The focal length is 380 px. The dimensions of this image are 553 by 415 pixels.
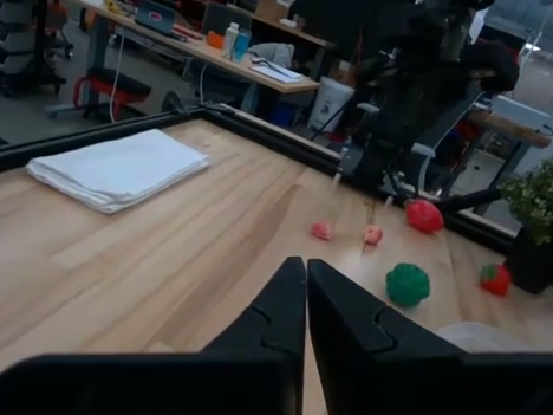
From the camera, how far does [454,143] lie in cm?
338.7

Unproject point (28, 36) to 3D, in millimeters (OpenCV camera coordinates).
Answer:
(-1866, -1292, 2844)

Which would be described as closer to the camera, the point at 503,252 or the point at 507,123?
the point at 503,252

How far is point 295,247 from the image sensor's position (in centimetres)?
47.9

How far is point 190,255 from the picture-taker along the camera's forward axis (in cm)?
39.0

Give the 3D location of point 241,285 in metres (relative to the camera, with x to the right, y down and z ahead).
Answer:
(-0.035, 0.077, 0.378)

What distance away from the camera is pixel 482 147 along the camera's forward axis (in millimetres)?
3327

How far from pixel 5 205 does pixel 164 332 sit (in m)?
0.207

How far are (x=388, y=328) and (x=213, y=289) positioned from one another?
0.308 m

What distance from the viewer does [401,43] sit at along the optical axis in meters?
0.433

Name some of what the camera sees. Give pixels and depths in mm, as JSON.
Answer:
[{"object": "folded white cloth", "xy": [121, 166], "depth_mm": 480}]

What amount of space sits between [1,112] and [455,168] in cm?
352.6

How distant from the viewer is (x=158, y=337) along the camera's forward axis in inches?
11.40

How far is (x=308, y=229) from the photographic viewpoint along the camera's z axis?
0.534m

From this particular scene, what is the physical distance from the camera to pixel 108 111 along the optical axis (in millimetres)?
2994

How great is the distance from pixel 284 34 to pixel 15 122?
2.877 meters

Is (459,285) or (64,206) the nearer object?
(64,206)

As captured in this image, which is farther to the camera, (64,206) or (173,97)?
(173,97)
